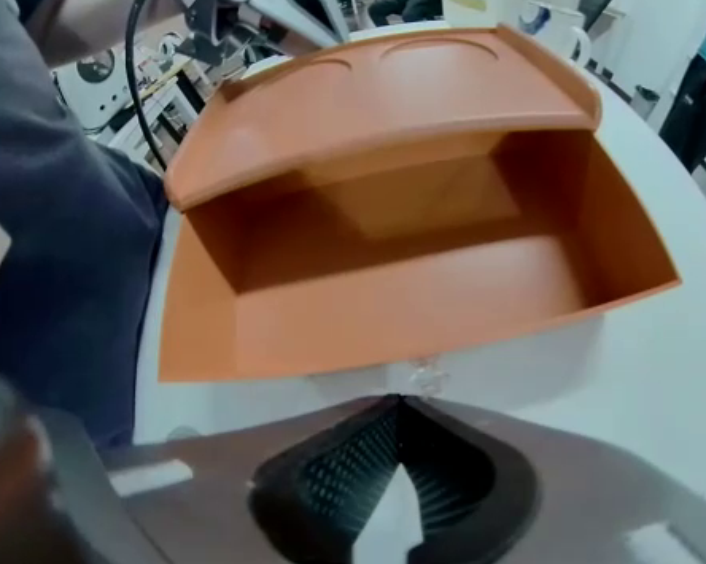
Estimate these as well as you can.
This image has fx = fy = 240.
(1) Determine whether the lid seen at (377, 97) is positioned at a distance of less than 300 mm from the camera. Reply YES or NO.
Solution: YES
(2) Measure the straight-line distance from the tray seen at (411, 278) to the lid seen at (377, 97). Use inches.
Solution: 4.2 in
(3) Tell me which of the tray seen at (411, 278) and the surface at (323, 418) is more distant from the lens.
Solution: the tray seen at (411, 278)
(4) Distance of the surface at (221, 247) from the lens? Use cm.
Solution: 16.9 cm
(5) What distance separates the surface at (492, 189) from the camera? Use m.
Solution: 0.144 m
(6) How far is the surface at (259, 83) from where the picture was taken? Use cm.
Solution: 17.2 cm
